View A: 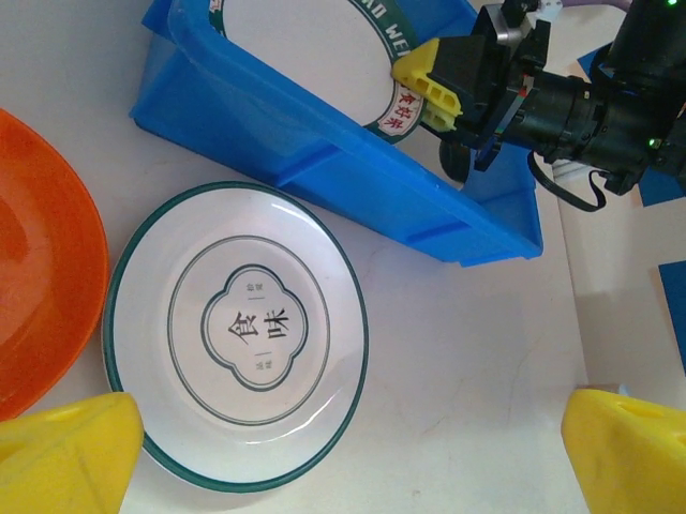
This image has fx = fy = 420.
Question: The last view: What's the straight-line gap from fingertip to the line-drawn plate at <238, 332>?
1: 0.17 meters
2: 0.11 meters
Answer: 1

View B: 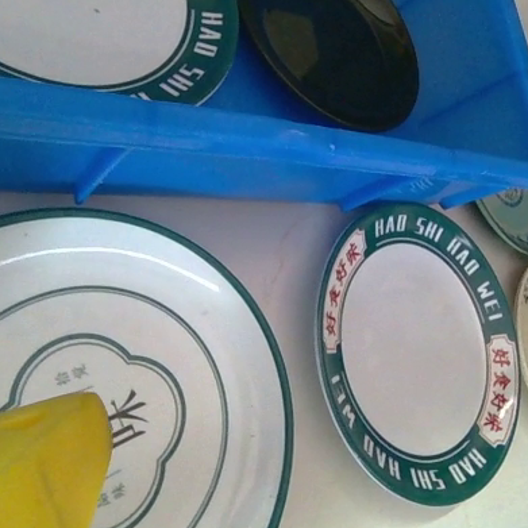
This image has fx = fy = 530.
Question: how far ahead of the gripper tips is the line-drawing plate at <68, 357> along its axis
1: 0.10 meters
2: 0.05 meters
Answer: 1

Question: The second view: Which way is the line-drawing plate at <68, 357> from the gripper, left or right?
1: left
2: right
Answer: 1

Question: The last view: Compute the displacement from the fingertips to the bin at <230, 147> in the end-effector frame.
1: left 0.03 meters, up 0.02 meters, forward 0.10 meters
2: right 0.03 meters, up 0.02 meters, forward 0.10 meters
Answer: 1

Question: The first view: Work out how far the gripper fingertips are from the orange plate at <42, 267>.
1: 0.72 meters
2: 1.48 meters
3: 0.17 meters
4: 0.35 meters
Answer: 3

